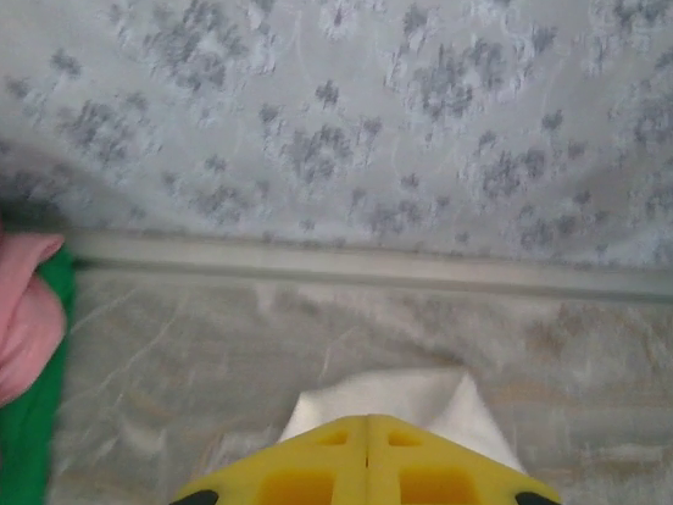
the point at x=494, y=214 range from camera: 32.1 centimetres
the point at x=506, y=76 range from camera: 21.4 centimetres
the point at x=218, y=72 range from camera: 21.8 centimetres
